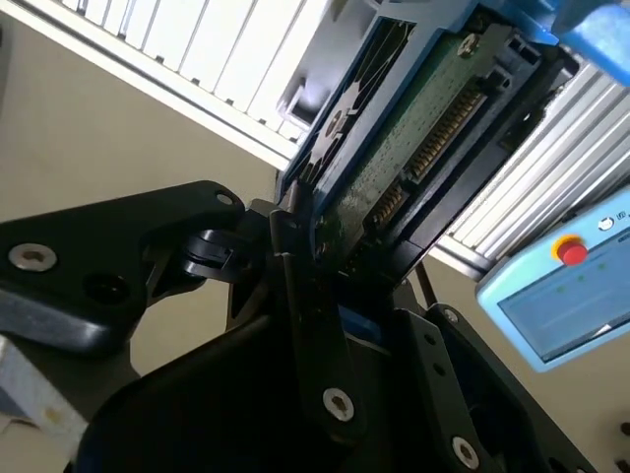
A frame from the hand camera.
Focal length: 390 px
Prompt: What's the distance from my viewpoint to the spot at pixel 493,291 in inches?
Response: 19.6 in.

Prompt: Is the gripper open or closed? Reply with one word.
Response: Closed

Prompt: Tell me which of the spot at pixel 554,340 and the spot at pixel 466,408 sits nearer to the lens.
Response: The spot at pixel 466,408.

Prompt: Camera-to-spot at pixel 173,269 range in inches?
Response: 4.0 in.

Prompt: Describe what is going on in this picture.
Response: A black robot gripper is at a blue-edged electronic device with a green circuit board and a black connector with gold-coloured contacts. Ribbed, light metallic surfaces lie behind it on a beige background. A light blue handheld control unit with a screen and a red button is at the right.

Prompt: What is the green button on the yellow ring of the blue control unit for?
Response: That button is red, not green; it looks like an emergency stop.

Prompt: Is the point at 423,129 farther from the camera than the pendant at 561,286? Return a boolean.
Response: False

